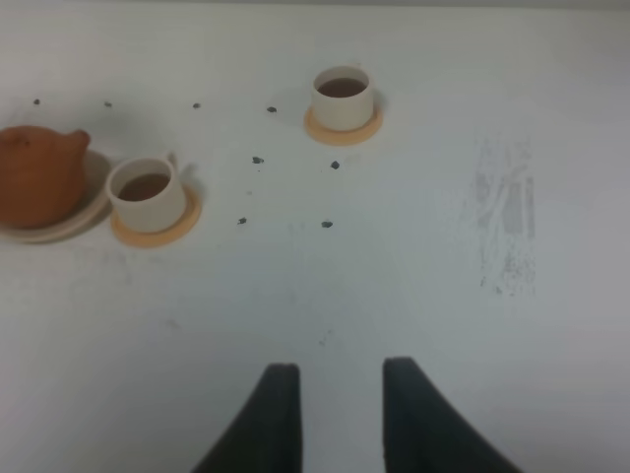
1. Let me know the depth of the point at column 281, row 151. Answer in m.
0.475
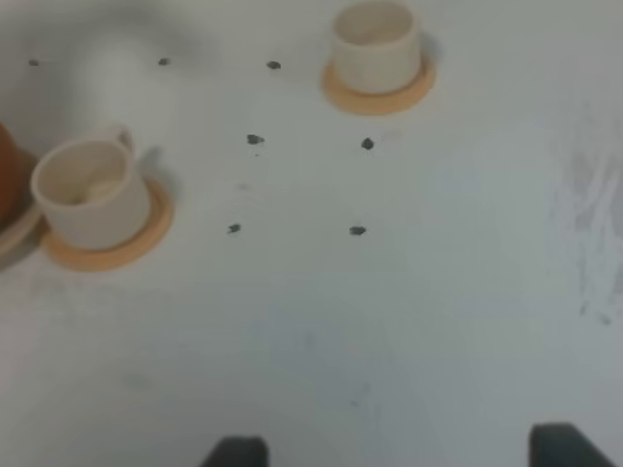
2. Let me know the depth of the point at column 575, row 337. Answer in m.
0.357
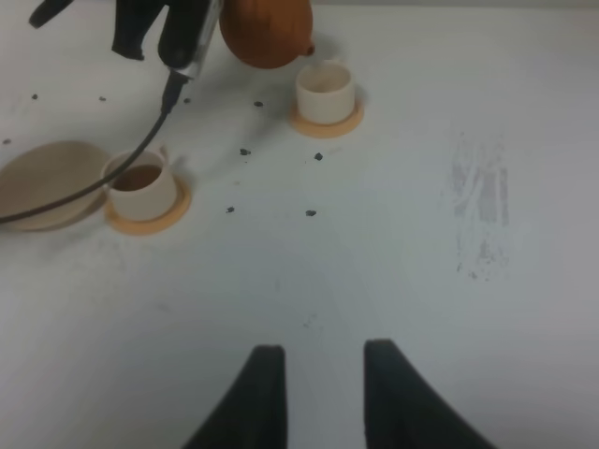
3. Let me know the depth of the point at column 426, row 111. Answer in m.
0.489
